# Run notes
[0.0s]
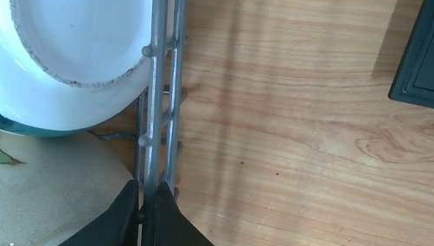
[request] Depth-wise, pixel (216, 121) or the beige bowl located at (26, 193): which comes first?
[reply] The beige bowl located at (26, 193)
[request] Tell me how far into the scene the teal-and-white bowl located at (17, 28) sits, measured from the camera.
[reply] 103 millimeters
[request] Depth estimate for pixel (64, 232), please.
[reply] 134 millimeters
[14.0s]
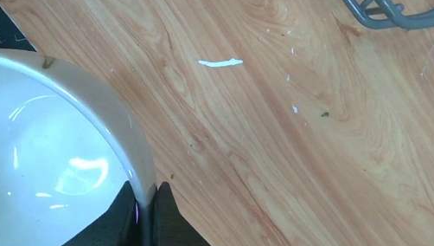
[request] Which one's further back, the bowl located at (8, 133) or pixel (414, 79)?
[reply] Pixel (414, 79)
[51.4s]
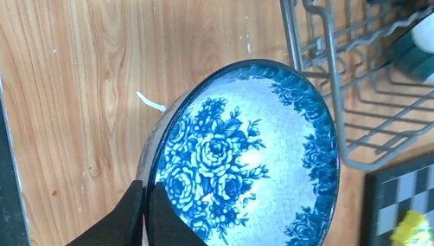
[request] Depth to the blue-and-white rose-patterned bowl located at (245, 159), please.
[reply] 206 millimeters
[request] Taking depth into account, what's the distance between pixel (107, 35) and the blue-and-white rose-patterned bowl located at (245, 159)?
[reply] 139 millimeters
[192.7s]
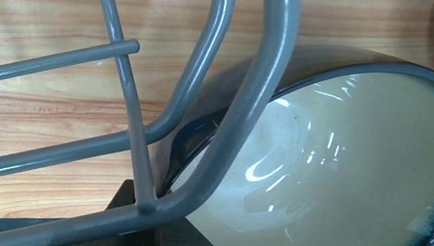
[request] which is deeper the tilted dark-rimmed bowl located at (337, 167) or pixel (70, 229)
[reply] The tilted dark-rimmed bowl located at (337, 167)
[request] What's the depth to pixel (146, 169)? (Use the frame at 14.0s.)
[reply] 125 millimeters
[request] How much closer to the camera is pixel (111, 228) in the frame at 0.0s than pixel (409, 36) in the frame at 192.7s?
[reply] 101 millimeters
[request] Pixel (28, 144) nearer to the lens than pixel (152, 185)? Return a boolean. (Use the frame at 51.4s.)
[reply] False
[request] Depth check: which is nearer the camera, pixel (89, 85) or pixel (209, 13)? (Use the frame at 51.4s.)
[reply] Pixel (89, 85)
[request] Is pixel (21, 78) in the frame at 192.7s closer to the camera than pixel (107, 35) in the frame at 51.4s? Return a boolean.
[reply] True
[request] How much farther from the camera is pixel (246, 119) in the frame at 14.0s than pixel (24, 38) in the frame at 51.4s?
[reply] 81 millimeters
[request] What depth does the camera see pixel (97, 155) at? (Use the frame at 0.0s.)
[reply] 168 millimeters
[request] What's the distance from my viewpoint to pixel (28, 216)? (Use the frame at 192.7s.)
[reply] 179 millimeters
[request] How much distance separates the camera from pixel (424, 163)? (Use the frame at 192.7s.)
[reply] 155 millimeters
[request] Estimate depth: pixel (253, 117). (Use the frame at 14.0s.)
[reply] 311 millimeters
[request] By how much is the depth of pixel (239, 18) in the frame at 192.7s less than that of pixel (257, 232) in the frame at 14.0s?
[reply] 172 millimeters
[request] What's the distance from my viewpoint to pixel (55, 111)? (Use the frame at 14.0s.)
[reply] 165 millimeters
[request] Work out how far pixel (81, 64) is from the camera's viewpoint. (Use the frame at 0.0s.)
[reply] 120 millimeters
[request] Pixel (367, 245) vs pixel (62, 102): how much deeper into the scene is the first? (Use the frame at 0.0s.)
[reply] 98 millimeters
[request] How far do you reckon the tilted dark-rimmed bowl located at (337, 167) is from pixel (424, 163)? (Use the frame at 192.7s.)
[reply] 31 millimeters
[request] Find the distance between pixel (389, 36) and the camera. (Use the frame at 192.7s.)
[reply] 188 millimeters
